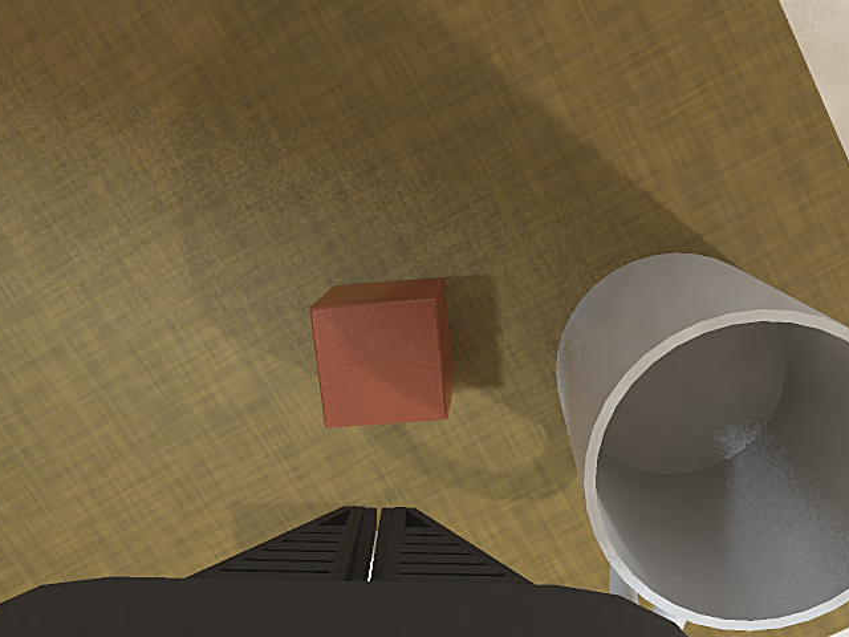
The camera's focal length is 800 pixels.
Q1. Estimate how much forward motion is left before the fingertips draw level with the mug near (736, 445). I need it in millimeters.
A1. 136 millimeters

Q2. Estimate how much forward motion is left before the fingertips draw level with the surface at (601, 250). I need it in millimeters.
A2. 145 millimeters

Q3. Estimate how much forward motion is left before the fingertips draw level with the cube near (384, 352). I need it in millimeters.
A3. 108 millimeters

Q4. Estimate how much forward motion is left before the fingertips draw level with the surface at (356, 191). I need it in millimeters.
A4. 152 millimeters

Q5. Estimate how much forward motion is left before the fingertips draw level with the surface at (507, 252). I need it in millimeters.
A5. 147 millimeters

